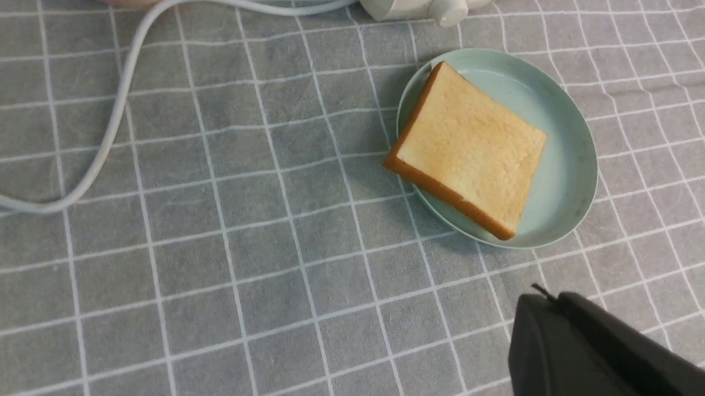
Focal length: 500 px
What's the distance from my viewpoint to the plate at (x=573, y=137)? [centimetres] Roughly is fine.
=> 45
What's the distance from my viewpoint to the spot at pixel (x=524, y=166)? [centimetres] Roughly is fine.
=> 39
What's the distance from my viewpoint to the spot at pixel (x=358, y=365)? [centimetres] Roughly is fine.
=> 35
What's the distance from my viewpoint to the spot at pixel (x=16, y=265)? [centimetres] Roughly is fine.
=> 29
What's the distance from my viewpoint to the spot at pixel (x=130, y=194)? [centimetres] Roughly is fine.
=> 33
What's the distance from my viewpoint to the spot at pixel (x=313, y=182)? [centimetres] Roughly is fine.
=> 37
